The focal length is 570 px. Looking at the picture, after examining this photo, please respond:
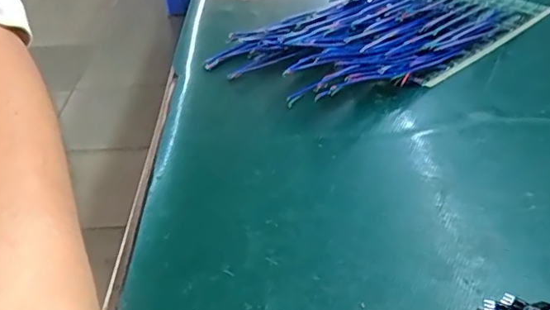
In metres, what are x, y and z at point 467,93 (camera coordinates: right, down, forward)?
(0.141, -0.045, 0.426)

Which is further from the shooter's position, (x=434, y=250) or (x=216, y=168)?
(x=216, y=168)

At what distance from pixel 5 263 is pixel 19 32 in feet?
0.507

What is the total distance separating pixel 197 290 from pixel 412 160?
16.3 cm

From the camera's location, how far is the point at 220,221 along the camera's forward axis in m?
0.320

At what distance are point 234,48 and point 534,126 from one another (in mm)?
236

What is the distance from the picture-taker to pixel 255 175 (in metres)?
0.352

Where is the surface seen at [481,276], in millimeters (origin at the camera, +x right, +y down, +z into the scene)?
(101, 60, 280)

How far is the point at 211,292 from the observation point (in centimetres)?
27.7

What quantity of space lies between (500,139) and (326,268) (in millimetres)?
163

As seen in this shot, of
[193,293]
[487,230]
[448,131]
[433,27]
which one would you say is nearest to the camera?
[193,293]

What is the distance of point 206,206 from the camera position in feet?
1.084

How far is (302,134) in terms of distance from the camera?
387 millimetres

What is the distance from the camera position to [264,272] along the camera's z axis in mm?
288

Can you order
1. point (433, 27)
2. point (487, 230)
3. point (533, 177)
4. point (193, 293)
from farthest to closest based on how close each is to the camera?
point (433, 27)
point (533, 177)
point (487, 230)
point (193, 293)

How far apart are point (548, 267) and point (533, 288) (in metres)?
0.020

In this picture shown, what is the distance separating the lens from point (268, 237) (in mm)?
308

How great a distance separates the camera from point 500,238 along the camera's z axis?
30.4 cm

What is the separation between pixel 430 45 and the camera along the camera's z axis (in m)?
0.481

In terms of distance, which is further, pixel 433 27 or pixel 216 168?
pixel 433 27

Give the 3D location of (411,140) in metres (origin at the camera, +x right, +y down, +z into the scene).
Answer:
(0.090, -0.009, 0.378)

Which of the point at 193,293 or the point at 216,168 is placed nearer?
the point at 193,293

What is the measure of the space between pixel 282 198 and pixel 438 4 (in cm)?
32.1
